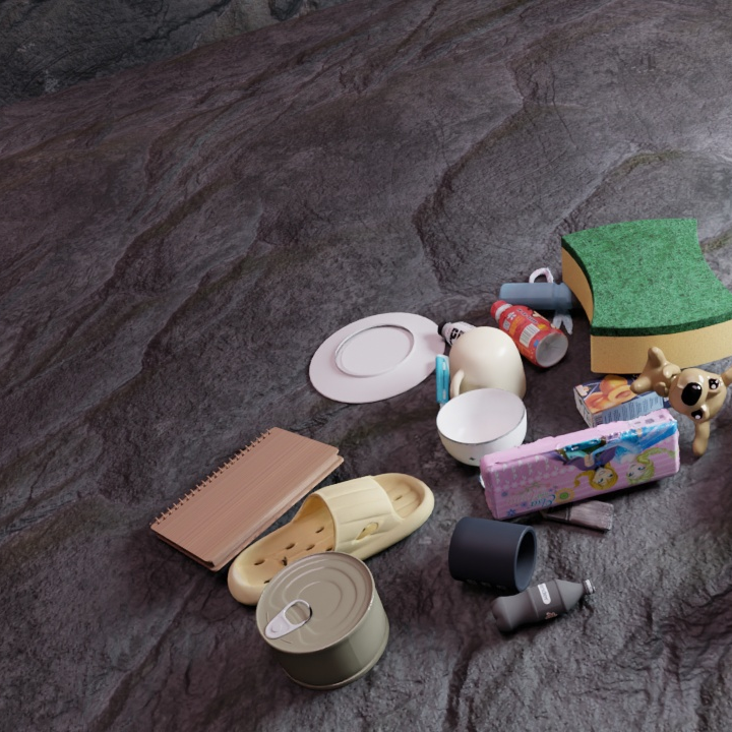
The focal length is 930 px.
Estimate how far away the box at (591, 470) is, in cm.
110.2
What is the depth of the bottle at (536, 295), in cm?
138.2
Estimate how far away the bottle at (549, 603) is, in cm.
98.4
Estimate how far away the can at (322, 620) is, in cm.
99.7
